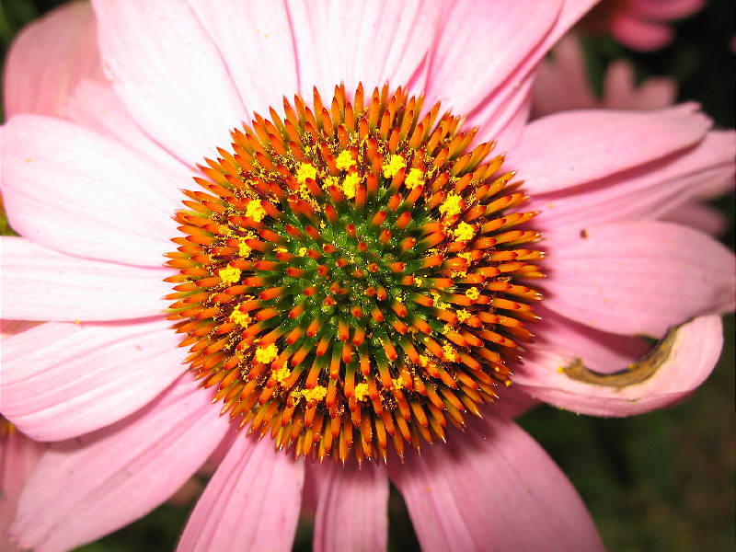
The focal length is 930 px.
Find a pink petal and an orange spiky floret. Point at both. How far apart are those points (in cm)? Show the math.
Pink petal: pixel (624, 389), depth ≈ 9.1 cm
Orange spiky floret: pixel (352, 275), depth ≈ 8.8 cm
Difference in the image plane ≈ 2.9 cm
Depth difference = 9.1 − 8.8 = 0.3 cm
Distance = √(difference in the image plane² + depth difference²) = √(2.9² + 0.3²) = 2.9 cm
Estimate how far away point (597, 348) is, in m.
0.10
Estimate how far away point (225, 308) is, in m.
0.09
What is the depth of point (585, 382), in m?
0.10
